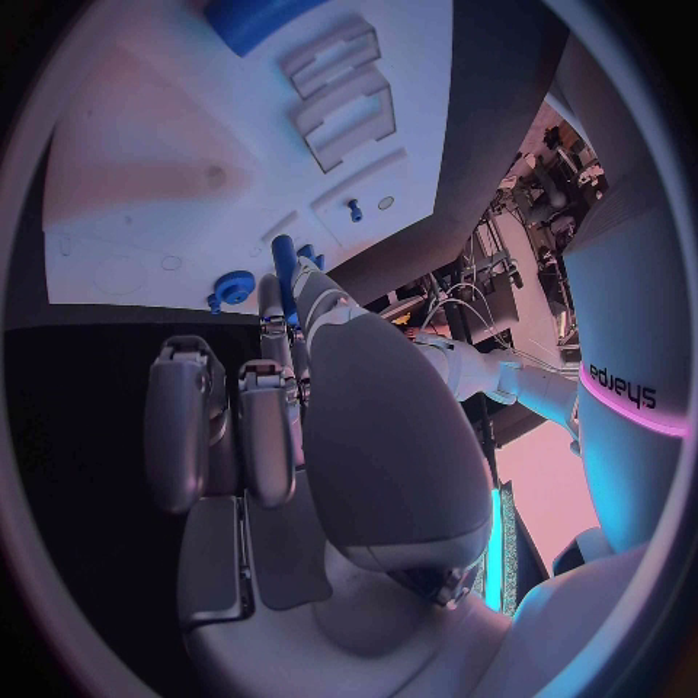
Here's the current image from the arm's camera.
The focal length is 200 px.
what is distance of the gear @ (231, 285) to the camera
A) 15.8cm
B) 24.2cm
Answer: B) 24.2cm
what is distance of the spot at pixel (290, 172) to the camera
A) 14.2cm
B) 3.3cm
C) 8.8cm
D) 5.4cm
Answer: A) 14.2cm
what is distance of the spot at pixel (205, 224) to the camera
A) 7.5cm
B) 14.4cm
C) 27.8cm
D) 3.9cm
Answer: B) 14.4cm
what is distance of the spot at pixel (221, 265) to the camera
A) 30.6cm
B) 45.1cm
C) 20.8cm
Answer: C) 20.8cm
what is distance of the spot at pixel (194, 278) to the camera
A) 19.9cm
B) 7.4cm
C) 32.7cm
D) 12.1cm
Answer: A) 19.9cm
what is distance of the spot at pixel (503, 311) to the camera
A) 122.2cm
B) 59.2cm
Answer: A) 122.2cm
